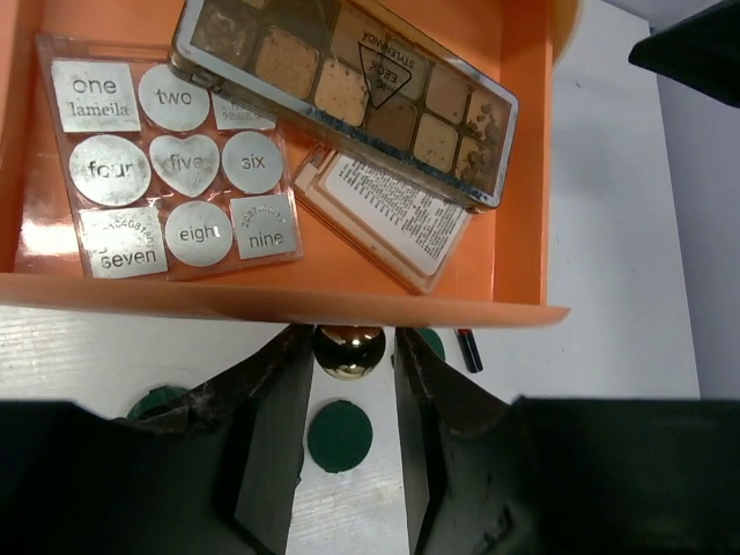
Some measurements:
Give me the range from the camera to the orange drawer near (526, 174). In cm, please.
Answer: 19.9 centimeters.
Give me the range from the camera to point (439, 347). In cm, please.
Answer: 39.9 centimeters.
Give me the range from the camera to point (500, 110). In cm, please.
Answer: 18.0 centimeters.
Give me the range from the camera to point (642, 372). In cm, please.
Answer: 56.2 centimeters.
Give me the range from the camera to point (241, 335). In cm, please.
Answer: 31.9 centimeters.
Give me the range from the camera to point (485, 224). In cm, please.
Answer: 20.6 centimeters.
